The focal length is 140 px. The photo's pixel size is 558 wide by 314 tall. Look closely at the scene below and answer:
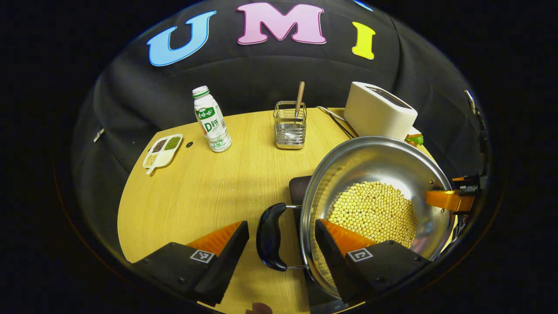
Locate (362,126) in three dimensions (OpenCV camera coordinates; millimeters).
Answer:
(246, -114, 348)

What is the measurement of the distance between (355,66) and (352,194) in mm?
654

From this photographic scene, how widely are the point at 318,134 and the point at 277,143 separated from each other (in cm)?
13.6

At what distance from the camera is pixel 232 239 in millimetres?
96

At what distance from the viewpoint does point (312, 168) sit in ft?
1.031

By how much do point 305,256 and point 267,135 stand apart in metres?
0.367

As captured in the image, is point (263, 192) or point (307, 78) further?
point (307, 78)

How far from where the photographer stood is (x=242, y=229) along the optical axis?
120mm

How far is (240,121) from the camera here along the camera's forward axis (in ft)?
1.592

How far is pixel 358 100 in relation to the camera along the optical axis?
0.333 meters

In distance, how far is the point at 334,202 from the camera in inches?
7.40

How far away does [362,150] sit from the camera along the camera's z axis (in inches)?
7.15

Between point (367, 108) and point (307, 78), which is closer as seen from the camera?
point (367, 108)

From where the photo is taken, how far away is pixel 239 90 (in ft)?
1.593

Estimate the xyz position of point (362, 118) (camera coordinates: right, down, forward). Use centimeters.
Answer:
(24.5, -13.9, 33.7)

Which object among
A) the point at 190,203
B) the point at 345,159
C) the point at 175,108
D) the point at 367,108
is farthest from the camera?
the point at 175,108

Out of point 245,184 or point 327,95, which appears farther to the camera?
point 327,95

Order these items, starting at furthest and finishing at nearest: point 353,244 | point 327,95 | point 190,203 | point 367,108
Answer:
point 327,95
point 367,108
point 190,203
point 353,244

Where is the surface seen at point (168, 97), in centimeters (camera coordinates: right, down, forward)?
(-47.3, -30.8, 40.3)

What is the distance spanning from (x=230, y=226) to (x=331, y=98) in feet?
2.282

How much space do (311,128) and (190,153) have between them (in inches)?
15.46

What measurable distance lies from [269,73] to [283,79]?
6.4 centimetres

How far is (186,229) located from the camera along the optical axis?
211 mm
